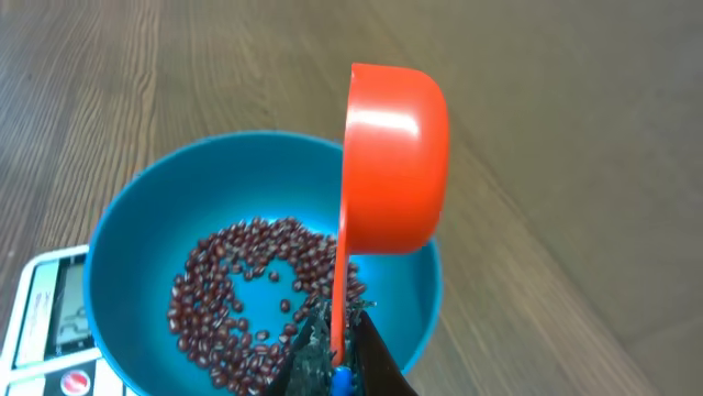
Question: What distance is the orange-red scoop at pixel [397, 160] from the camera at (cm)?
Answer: 9

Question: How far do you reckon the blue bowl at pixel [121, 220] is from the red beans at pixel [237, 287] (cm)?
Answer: 8

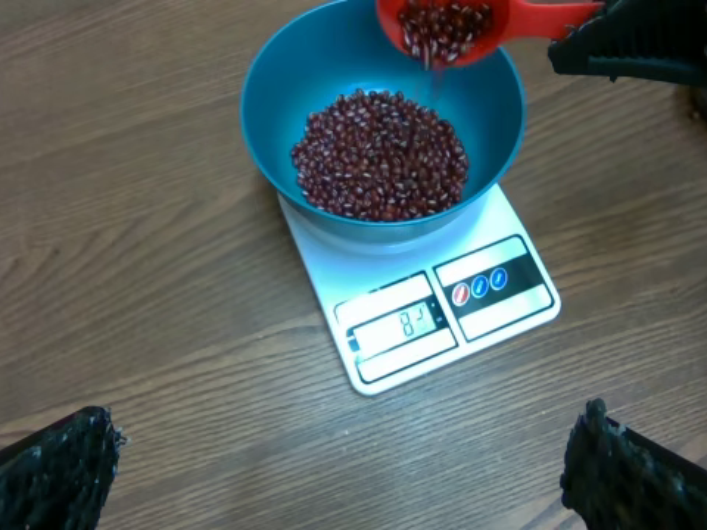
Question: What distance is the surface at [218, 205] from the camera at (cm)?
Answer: 37

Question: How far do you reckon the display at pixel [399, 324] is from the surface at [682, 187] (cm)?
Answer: 25

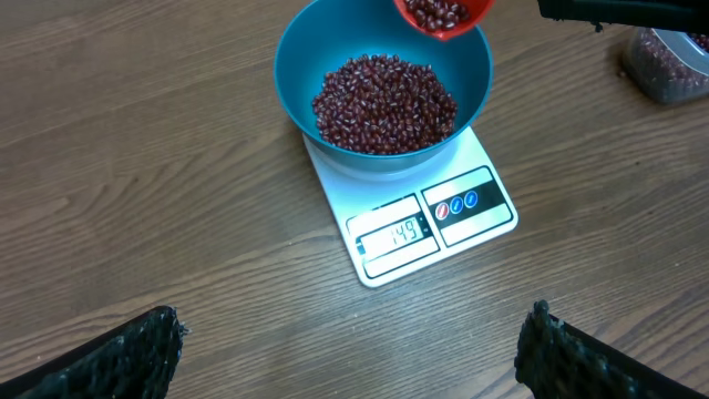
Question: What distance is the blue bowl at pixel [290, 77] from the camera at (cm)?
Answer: 30

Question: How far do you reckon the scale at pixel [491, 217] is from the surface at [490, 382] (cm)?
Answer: 14

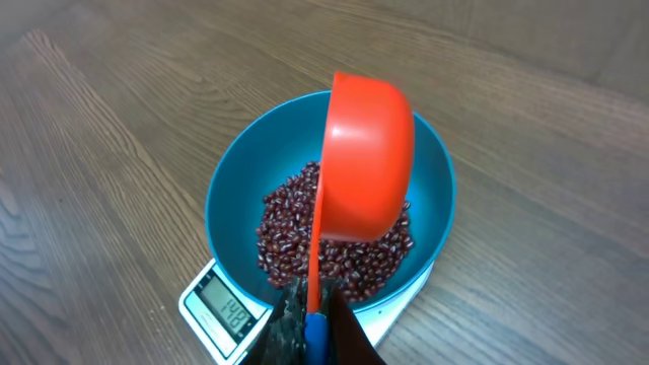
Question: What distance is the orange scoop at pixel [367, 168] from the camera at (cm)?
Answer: 9

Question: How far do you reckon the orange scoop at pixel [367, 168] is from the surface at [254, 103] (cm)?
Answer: 36

